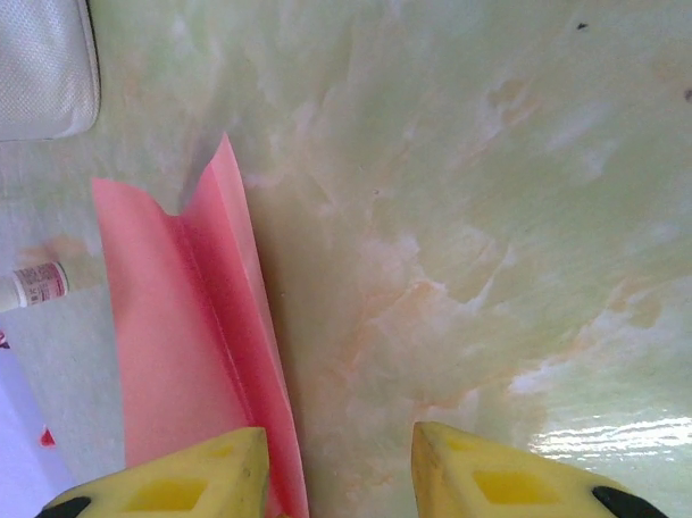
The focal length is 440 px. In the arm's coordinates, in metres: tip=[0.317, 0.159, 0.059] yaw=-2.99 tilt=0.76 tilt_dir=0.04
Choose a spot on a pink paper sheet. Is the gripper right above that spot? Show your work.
Pink paper sheet: pixel (216, 315)
Going straight down, the gripper lands at: (452, 357)
Error right in the picture ≈ -0.097 m
Error up in the picture ≈ -0.011 m, after correcting for the viewing angle (in raw pixels, the point is above the landing spot)
Picture right, in the arm's axes = (cos(yaw), sin(yaw)) = (cos(-2.99), sin(-2.99)) = (-0.989, -0.151)
Picture up, in the arm's axes = (-sin(yaw), cos(yaw)) = (0.151, -0.989)
Move = error right · picture right + error up · picture up = -0.097 · (-0.989, -0.151) + (-0.011) · (0.151, -0.989) = (0.094, 0.026) m
Goal = tip + move = (0.317, 0.159) + (0.094, 0.026) = (0.411, 0.185) m
Length of the move = √(0.094² + 0.026²) = 0.098 m
Lined up (within 0.02 m)? 0.098 ≥ 0.02, so no
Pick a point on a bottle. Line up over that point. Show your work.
Bottle: pixel (36, 284)
Going straight down, the gripper lands at: (452, 357)
Error right in the picture ≈ -0.323 m
Error up in the picture ≈ -0.050 m, after correcting for the viewing angle (in raw pixels, the point is above the landing spot)
Picture right, in the arm's axes = (cos(yaw), sin(yaw)) = (cos(-2.99), sin(-2.99)) = (-0.989, -0.151)
Picture up, in the arm's axes = (-sin(yaw), cos(yaw)) = (0.151, -0.989)
Move = error right · picture right + error up · picture up = -0.323 · (-0.989, -0.151) + (-0.050) · (0.151, -0.989) = (0.312, 0.098) m
Goal = tip + move = (0.317, 0.159) + (0.312, 0.098) = (0.629, 0.257) m
Length of the move = √(0.312² + 0.098²) = 0.327 m
Lined up before the move (within 0.02 m)? 0.327 ≥ 0.02, so no
